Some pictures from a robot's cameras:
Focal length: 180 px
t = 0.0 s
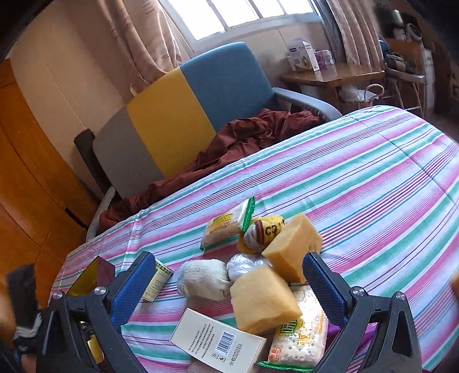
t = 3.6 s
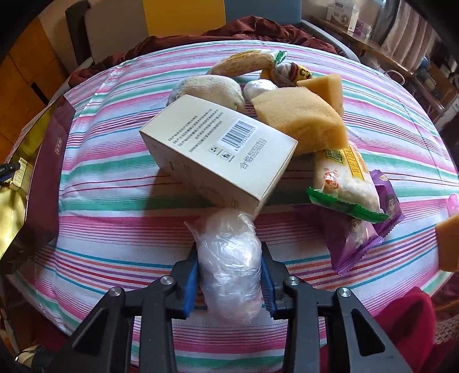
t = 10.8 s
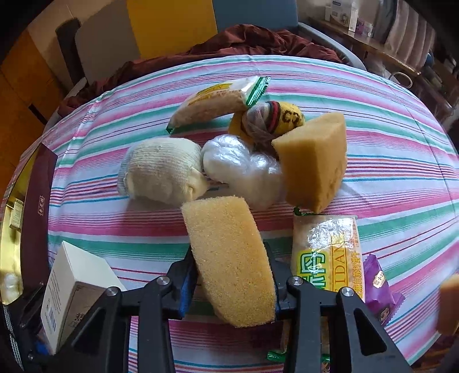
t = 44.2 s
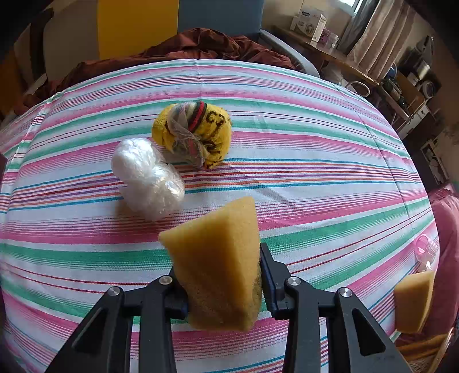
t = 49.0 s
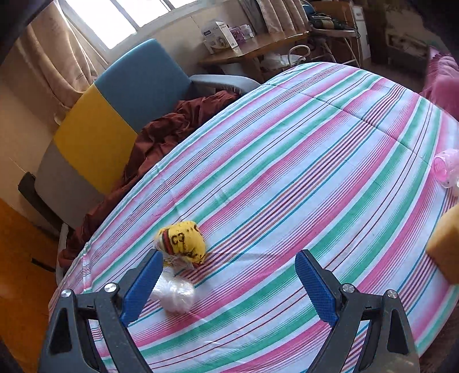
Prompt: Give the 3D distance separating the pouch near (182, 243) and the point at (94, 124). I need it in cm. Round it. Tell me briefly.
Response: Best guess: 84 cm.

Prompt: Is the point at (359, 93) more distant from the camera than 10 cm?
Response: Yes

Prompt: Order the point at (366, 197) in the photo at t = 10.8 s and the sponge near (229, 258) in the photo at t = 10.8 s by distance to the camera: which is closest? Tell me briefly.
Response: Going with the sponge near (229, 258) in the photo at t = 10.8 s.

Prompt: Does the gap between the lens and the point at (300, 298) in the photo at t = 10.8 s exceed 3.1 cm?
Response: Yes

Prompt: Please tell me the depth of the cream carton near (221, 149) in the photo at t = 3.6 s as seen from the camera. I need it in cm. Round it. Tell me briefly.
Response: It's roughly 10 cm from the lens.

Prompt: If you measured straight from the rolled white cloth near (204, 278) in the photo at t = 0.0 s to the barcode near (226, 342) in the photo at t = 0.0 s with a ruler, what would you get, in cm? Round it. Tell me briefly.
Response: That's roughly 9 cm.

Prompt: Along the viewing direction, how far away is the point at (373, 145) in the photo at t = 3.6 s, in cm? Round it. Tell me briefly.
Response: I'd estimate 16 cm.

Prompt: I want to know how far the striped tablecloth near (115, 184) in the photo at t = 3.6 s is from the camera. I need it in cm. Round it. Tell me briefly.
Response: The striped tablecloth near (115, 184) in the photo at t = 3.6 s sits about 15 cm away.

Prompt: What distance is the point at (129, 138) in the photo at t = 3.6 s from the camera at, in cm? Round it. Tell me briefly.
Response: Roughly 17 cm from the viewpoint.

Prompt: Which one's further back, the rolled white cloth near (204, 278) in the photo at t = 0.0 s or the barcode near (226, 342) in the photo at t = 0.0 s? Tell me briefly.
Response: The rolled white cloth, I'd say.

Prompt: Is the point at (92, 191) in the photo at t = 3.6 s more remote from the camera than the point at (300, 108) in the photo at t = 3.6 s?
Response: Yes

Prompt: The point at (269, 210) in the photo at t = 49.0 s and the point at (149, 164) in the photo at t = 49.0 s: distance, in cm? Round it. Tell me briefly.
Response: Around 35 cm, point to point.

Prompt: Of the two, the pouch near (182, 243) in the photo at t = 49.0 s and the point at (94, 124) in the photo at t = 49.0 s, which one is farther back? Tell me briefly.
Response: The point at (94, 124) in the photo at t = 49.0 s sits farther back.

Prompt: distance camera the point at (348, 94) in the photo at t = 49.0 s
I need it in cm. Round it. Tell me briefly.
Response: About 24 cm.

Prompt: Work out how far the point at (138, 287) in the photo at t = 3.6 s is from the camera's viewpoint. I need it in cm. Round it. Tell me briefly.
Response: 11 cm.

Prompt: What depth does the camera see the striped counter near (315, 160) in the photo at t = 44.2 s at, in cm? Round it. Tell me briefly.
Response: 18 cm from the camera.

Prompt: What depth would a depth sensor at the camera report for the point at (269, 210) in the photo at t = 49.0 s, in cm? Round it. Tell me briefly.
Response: Approximately 20 cm.

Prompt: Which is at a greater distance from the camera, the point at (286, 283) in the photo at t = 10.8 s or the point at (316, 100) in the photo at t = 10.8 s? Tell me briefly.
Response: I'd go with the point at (316, 100) in the photo at t = 10.8 s.

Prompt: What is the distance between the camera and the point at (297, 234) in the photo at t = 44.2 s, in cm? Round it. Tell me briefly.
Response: The point at (297, 234) in the photo at t = 44.2 s sits about 14 cm away.

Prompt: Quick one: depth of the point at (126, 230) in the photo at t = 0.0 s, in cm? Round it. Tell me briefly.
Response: Somewhere near 45 cm.

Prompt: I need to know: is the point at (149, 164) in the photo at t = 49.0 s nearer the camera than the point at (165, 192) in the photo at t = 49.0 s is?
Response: No

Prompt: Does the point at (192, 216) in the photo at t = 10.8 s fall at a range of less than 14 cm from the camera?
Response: Yes

